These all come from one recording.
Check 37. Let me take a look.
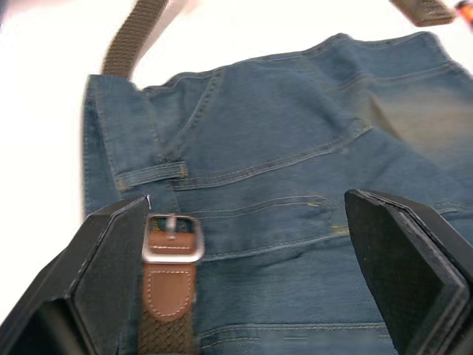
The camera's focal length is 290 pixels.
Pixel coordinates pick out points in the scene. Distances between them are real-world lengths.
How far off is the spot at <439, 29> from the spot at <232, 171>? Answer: Approximately 0.451 m
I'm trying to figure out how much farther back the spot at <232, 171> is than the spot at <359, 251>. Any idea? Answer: Approximately 0.165 m
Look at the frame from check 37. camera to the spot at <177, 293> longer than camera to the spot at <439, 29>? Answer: No
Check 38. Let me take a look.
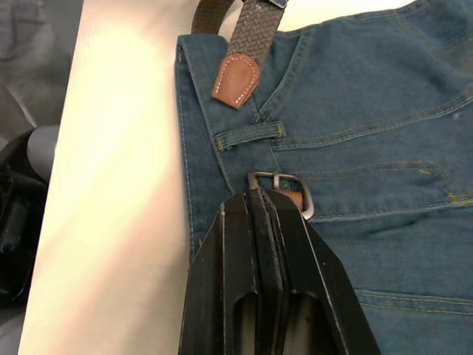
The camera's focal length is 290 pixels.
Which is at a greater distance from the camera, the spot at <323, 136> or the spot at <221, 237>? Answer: The spot at <323, 136>
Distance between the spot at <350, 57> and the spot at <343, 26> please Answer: Approximately 0.042 m
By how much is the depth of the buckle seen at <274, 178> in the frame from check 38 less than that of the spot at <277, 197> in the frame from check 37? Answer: 0.089 m
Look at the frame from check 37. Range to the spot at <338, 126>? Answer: Approximately 0.302 m
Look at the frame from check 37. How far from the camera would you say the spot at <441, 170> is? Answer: Approximately 0.300 m
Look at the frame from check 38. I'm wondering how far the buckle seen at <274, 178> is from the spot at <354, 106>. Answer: Approximately 0.117 m
